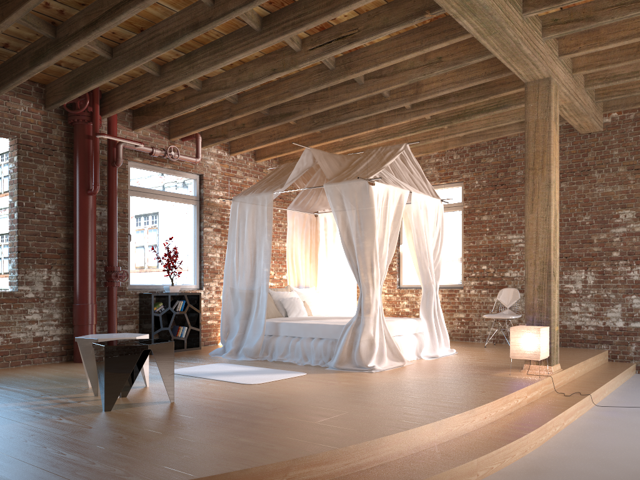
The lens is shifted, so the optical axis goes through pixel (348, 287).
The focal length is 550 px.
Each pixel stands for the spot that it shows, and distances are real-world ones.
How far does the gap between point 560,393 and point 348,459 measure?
3.19 metres

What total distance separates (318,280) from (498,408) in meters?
4.89

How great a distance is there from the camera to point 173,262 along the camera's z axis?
7.88 meters

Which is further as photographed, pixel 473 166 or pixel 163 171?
pixel 473 166

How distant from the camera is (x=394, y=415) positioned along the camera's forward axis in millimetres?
3921

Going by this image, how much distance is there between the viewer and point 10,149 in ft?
21.4

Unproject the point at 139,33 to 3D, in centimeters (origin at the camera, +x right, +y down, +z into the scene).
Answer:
(-209, -255, 553)

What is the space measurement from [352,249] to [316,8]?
2.52 meters

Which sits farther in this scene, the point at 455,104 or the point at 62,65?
the point at 455,104

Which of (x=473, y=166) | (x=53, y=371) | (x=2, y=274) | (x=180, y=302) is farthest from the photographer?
(x=2, y=274)

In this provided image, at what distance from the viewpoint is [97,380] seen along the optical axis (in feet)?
15.3

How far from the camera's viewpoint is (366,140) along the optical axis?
8864mm

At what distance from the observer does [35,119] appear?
6.59 meters

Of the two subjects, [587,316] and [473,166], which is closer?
[587,316]

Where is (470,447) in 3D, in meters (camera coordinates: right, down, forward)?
(0.83, 1.07, 3.67)

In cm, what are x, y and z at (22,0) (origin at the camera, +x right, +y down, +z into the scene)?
(-265, -233, 448)

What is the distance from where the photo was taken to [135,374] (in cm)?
462

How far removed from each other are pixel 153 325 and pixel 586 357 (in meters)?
5.77

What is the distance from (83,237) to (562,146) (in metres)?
6.80

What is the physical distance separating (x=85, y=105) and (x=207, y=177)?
7.53 ft

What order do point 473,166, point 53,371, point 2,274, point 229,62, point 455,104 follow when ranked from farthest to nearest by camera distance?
point 2,274 > point 473,166 > point 455,104 > point 53,371 > point 229,62

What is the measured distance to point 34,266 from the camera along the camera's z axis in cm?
657

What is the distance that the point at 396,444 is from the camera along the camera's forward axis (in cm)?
343
